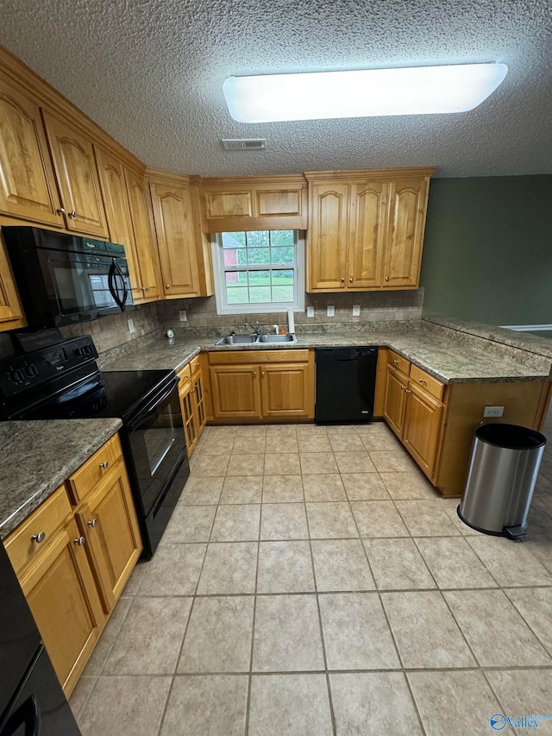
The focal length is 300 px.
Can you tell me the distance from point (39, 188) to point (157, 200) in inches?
52.9

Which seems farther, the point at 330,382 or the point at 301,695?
the point at 330,382

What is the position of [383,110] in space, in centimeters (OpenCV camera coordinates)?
(58, -138, 160)

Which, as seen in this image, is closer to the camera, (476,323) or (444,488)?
(444,488)

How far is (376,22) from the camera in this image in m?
1.15

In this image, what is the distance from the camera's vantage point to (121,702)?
1111 millimetres

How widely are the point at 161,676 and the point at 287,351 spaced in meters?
2.27

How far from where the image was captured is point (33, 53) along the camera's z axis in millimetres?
1240

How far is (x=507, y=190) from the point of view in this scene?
2.98 metres

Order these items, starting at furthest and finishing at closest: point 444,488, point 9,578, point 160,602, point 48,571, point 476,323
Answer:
1. point 476,323
2. point 444,488
3. point 160,602
4. point 48,571
5. point 9,578

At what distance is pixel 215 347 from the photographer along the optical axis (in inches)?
114

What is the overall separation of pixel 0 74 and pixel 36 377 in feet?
4.31

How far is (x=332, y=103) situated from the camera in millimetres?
1560

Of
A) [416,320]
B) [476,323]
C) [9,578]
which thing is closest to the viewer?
[9,578]

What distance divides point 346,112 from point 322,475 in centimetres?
235

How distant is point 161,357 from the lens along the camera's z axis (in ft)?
8.29

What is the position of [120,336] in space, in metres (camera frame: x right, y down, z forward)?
(-1.39, -0.28, 2.66)

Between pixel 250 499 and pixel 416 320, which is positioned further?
pixel 416 320

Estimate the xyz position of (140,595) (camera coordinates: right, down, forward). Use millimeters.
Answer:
(-678, 1136, 1491)

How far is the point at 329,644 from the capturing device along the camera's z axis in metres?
1.27

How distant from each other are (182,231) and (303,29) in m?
1.90

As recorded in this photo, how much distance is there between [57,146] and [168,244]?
3.99 feet

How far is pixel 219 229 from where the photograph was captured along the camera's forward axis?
2.90 metres
